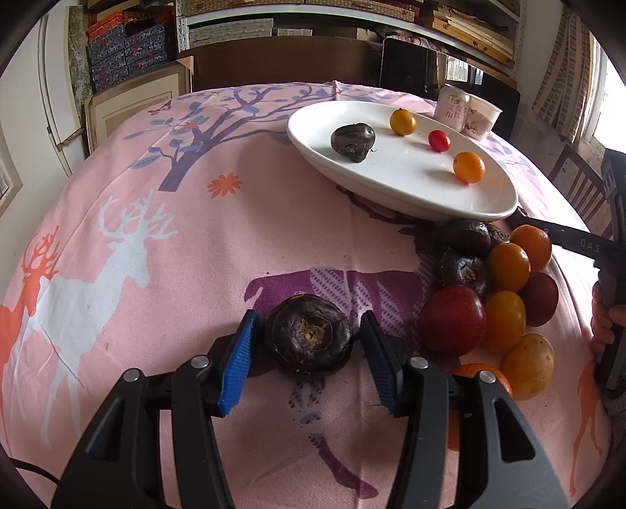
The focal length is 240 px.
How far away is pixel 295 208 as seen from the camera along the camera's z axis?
0.18 m

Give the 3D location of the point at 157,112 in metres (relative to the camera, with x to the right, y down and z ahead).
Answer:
(-0.324, -0.306, 0.364)

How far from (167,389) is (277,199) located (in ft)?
0.51

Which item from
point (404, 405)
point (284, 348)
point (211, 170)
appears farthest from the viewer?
point (211, 170)

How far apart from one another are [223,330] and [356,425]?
0.09m

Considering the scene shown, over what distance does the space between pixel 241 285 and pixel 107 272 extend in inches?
4.35

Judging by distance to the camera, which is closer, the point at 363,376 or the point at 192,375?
the point at 192,375

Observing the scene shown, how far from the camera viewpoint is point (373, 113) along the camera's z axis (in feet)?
0.96

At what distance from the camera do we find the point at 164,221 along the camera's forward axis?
0.17 meters

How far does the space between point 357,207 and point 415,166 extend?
0.346ft

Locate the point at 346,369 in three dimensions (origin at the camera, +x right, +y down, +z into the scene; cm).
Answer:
(1.8, 5.6, 11.1)

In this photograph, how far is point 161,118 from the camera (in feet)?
1.10

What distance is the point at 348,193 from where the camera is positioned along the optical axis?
0.20 m

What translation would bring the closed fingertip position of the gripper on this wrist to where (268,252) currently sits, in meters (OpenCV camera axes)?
(-0.027, -0.038, 0.024)

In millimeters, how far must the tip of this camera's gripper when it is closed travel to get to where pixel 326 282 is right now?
26

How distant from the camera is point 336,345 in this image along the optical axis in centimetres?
10.0

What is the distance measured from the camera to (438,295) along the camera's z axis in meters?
0.11

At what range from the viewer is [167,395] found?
0.202 ft

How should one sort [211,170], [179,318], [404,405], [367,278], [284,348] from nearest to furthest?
[404,405] < [284,348] < [179,318] < [367,278] < [211,170]

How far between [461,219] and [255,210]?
0.487 ft

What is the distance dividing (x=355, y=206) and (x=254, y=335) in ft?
0.41

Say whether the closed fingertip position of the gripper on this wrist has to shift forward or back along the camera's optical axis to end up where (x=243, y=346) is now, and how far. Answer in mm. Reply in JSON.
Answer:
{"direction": "back", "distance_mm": 36}

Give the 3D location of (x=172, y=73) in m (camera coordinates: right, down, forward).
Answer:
(-0.614, -0.819, 0.703)

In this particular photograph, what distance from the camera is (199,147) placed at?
24.6 centimetres

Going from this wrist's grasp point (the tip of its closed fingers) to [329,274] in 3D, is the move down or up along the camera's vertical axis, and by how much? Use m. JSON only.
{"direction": "up", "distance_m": 0.025}

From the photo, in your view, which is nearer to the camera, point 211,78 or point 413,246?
point 413,246

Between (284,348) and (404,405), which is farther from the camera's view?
(284,348)
